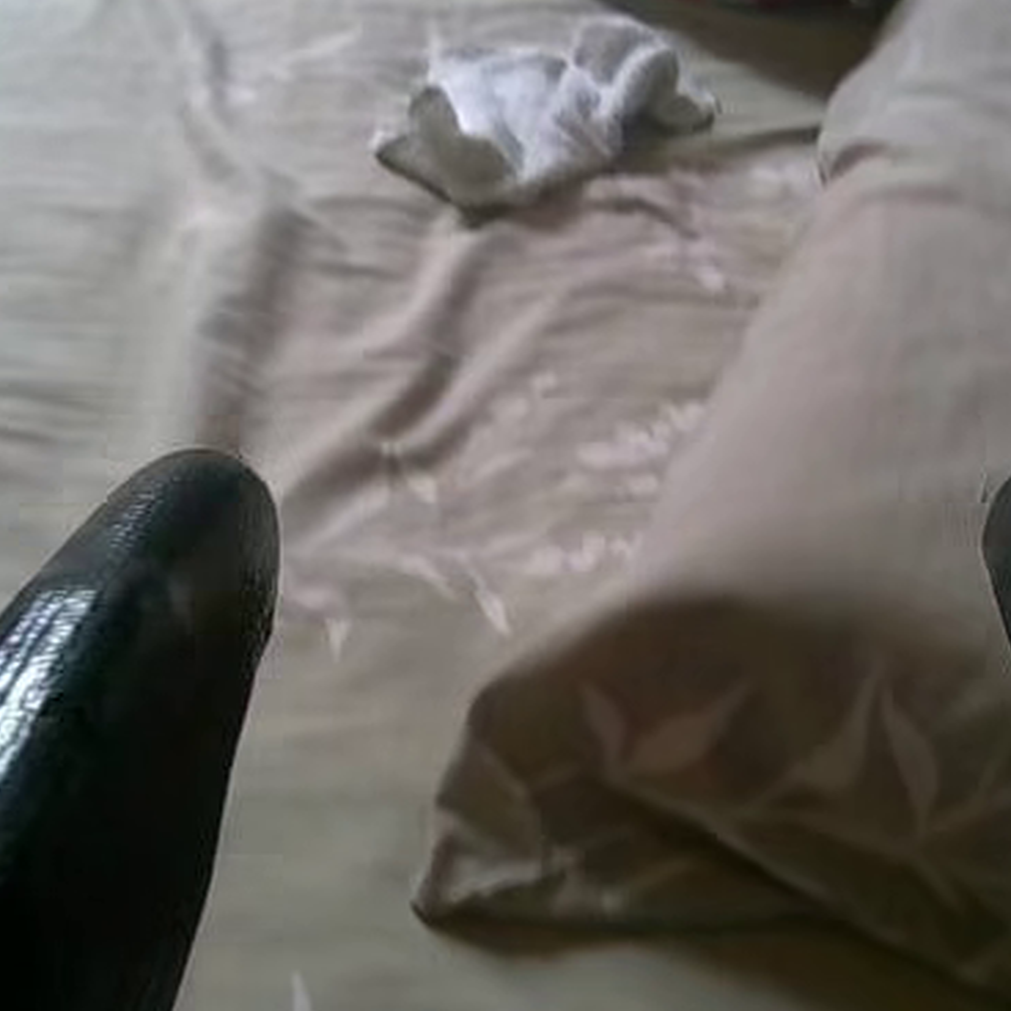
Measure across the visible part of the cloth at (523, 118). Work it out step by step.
True span ≈ 19.9 cm
Endpoints: (375, 150), (694, 82)
Apparent span = √((694 − 375)² + (150 − 82)²) = 326 px
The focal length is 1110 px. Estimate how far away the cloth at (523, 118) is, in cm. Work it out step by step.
Distance = focal length × true span ÷ apparent span = 1110 × 19.9 ÷ 326 = 67.8 cm
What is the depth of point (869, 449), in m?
0.312
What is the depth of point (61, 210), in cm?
56.9
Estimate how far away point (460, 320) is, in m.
0.526
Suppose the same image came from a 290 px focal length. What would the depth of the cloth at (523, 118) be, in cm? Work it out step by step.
Distance = focal length × true span ÷ apparent span = 290 × 19.9 ÷ 326 = 17.7 cm
